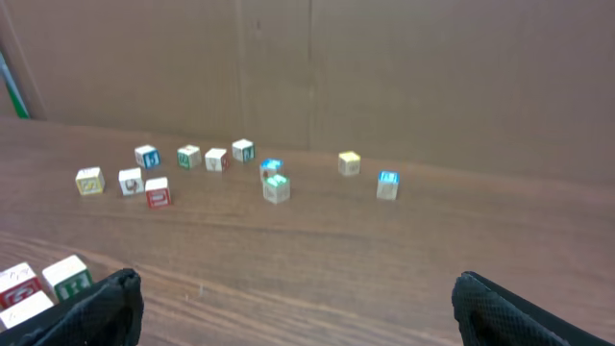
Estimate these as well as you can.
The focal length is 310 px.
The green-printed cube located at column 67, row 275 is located three hundred thirteen millimetres from the end effector's fingertips.
